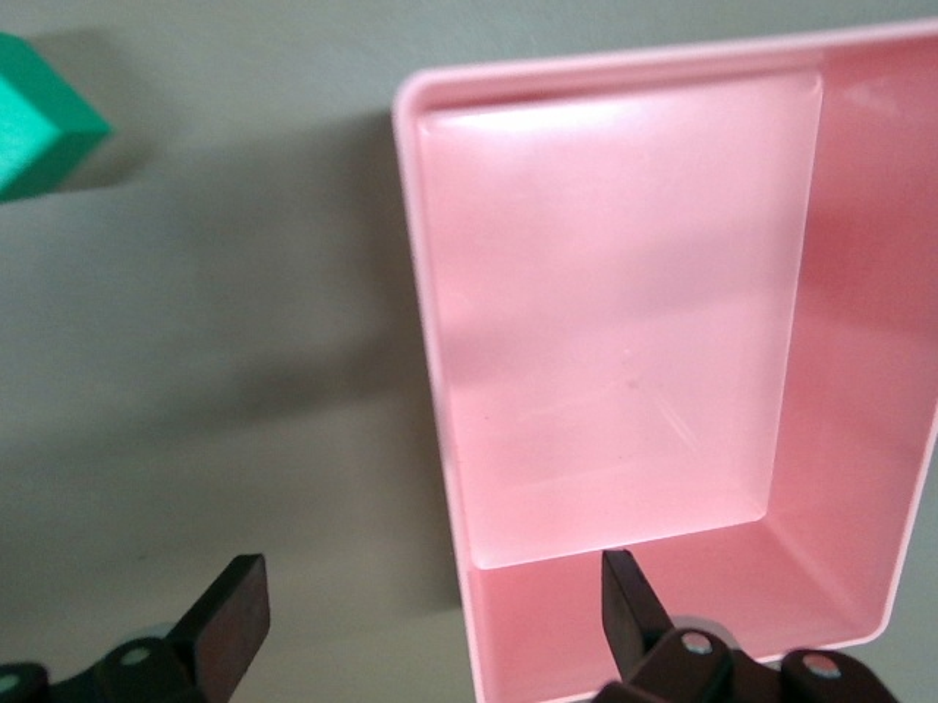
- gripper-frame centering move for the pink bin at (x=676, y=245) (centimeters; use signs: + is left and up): [-12.8, 10.2]
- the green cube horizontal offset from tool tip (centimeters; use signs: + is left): 15.4
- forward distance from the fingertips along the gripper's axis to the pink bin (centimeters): 16.9
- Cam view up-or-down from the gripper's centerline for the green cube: up
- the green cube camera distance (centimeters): 22.0
